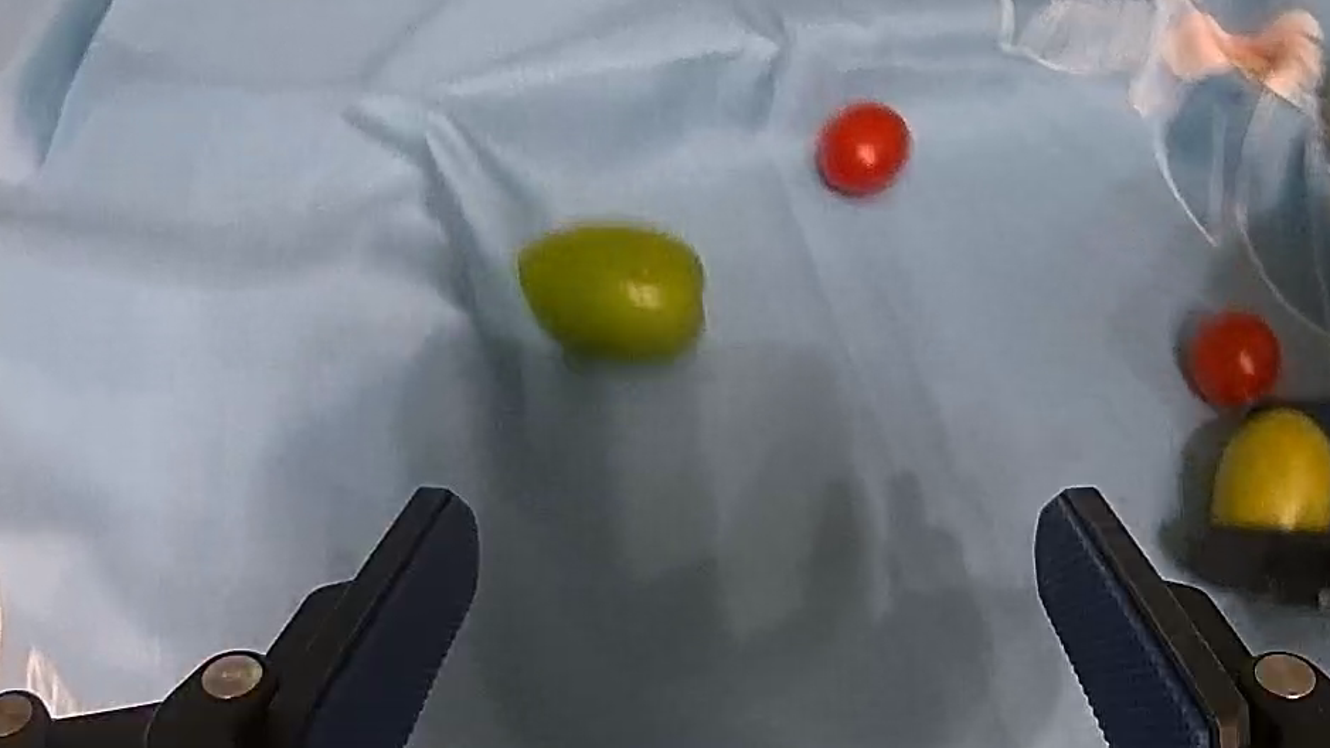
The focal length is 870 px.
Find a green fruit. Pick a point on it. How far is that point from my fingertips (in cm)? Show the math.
Where the fingertips would meet: pixel (759, 492), depth ≈ 13.1 cm
Green fruit: pixel (614, 291), depth ≈ 18.9 cm
Forward = object depth - fingertip depth = 18.9 - 13.1 = 5.8 cm
Right of the fingertips ≈ -3.2 cm
Down from the fingertips ≈ -2.9 cm
Straight-line distance = sqrt(forward^2 + right^2 + down^2) = sqrt(5.8^2 + (-3.2)^2 + (-2.9)^2) = 7.2 cm
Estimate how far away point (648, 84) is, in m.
0.237
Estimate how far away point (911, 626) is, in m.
0.174
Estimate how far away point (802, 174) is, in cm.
25.5
